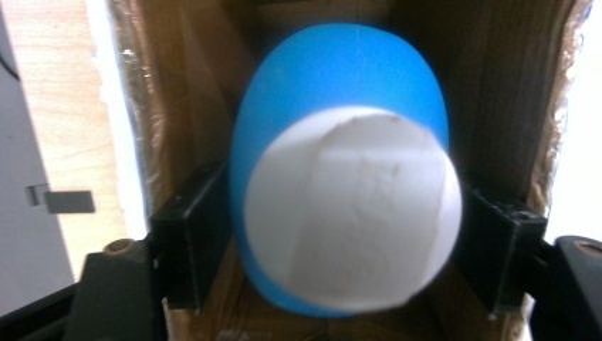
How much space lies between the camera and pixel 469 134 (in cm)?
10.6

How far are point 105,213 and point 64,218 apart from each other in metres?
0.042

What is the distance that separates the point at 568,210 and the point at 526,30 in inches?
9.15

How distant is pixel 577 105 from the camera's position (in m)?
0.219

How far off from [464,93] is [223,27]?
10.0 centimetres

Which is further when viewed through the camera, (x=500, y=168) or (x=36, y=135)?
(x=36, y=135)

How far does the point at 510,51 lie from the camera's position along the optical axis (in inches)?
3.26

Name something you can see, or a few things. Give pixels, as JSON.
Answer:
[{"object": "blue cup", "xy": [334, 91]}]

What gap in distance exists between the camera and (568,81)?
6.8 cm

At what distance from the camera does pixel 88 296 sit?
0.053 m

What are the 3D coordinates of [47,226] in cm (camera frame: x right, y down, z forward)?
(-84.5, 18.6, 101.8)

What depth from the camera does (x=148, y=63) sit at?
0.244 feet

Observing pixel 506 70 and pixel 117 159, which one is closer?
pixel 506 70

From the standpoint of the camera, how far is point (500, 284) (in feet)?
0.220

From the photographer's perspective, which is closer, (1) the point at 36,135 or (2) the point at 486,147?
(2) the point at 486,147

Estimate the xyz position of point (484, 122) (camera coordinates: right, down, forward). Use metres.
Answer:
(0.058, -0.015, 0.097)

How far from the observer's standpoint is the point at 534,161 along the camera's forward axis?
75mm

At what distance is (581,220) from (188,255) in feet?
0.989
